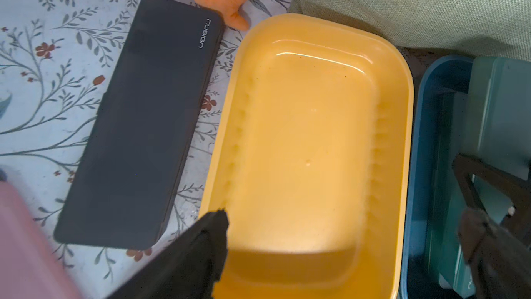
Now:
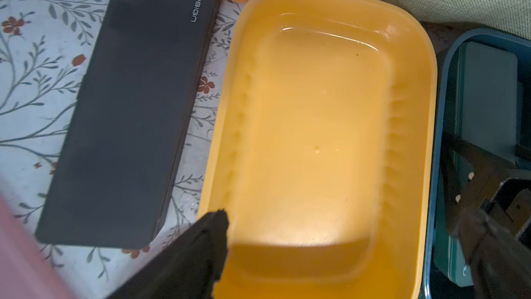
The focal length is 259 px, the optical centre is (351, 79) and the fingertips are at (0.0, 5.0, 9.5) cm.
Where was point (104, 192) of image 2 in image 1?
[115, 197]
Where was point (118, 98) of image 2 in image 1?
[132, 113]
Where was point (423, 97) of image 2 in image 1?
[402, 115]
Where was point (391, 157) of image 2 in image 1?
[375, 170]
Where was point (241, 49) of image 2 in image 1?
[241, 71]
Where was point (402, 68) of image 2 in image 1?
[385, 89]
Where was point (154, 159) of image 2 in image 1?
[160, 168]
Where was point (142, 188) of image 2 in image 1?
[149, 195]
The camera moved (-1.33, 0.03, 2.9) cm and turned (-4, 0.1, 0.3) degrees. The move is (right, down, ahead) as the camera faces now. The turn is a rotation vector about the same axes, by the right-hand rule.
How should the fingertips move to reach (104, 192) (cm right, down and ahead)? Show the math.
In image 1: (115, 197)
Lens distortion: small
Corrected for the turn = (115, 197) rotated by (4, -0.1, -0.3) degrees = (122, 177)
Parallax in x = 122 - 104 = 18 px
Pixels from centre = 122 - 351 = -229 px
Depth = (focal length * move right - pixels from centre * move ahead) / parallax = (259 * (-1.33) - (-229) * 2.9) / 18 = (-344.47 - (-664.1)) / 18 = 319.63 / 18 = 17.8 cm
Right of the camera ~ -17.0 cm
Down from the camera ~ 7.4 cm
Offset = (right, down, depth) - fingertips = (-17.0, 7.4, 17.8) - (0.0, 5.0, 9.5) = (-17.0, 2.4, 8.3) cm
Between the fingers? no
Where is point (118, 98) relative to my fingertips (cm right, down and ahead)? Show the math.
In image 1: (132, 113)
Lens distortion: small
Corrected for the turn = (132, 113) rotated by (4, -0.1, -0.3) degrees = (133, 96)
Parallax in x = 133 - 118 = 15 px
Pixels from centre = 133 - 351 = -218 px
Depth = (focal length * move right - pixels from centre * move ahead) / parallax = (259 * (-1.33) - (-218) * 2.9) / 15 = (-344.47 - (-632.2)) / 15 = 287.73 / 15 = 19.2 cm
Right of the camera = (x - centre x) * depth / focal length = (118 - 351) * 19.2 / 259 = -17.3 cm
Down from the camera = (y - centre y) * depth / focal length = (98 - 79) * 19.2 / 259 = 1.4 cm
Offset = (right, down, depth) - fingertips = (-17.3, 1.4, 19.2) - (0.0, 5.0, 9.5) = (-17.3, -3.6, 9.7) cm
Between the fingers? no
